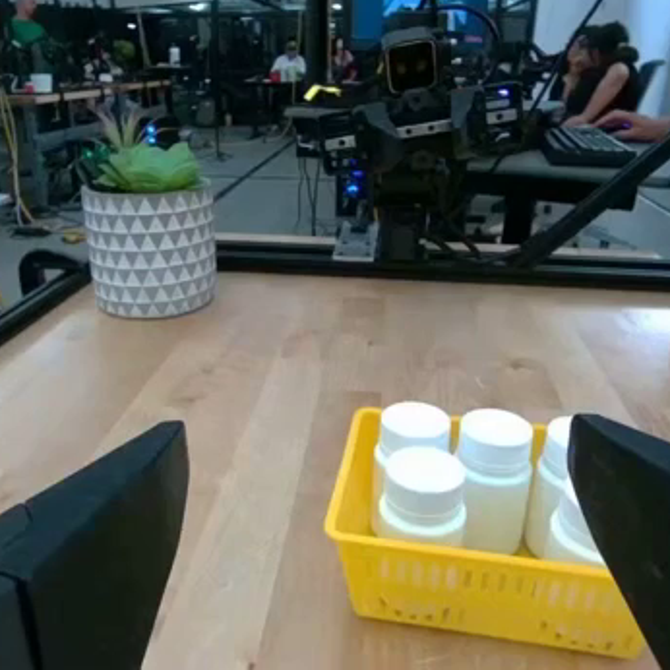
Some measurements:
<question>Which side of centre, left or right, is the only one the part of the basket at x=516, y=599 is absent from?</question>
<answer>left</answer>
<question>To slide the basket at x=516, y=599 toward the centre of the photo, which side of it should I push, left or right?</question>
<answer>right</answer>
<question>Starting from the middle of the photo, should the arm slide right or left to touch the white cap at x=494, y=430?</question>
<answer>right</answer>
